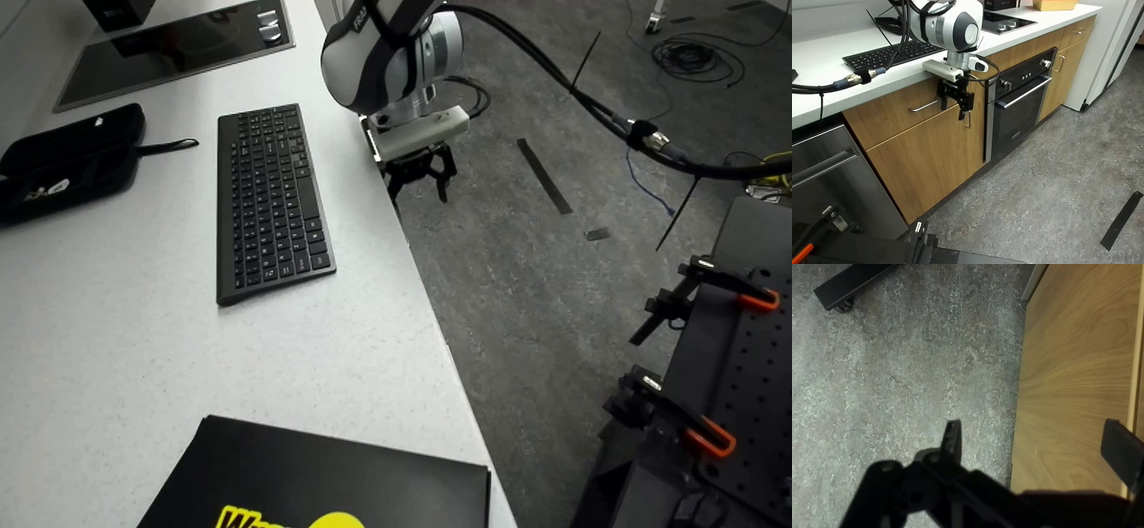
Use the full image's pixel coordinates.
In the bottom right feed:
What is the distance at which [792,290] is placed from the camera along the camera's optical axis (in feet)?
2.99

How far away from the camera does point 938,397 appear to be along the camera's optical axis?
885mm

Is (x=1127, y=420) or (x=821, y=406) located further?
(x=821, y=406)

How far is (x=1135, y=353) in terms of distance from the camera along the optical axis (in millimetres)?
208

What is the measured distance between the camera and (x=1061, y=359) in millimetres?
385

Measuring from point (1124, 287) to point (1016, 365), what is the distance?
63.7cm

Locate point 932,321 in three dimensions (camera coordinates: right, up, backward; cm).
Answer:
(-11.4, 24.3, -88.7)

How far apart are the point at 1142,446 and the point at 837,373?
937mm

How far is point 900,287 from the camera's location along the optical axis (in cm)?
89.2

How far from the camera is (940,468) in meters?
0.11

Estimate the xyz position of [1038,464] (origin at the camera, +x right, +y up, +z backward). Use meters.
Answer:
(0.121, -0.119, -0.457)

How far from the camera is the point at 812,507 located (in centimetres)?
90.7

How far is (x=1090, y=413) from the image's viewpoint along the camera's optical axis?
0.910 ft

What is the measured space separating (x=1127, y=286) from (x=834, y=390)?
890mm

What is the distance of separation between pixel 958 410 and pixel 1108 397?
66.1 centimetres

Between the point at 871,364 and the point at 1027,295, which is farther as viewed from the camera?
the point at 871,364

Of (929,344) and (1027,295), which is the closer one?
(1027,295)
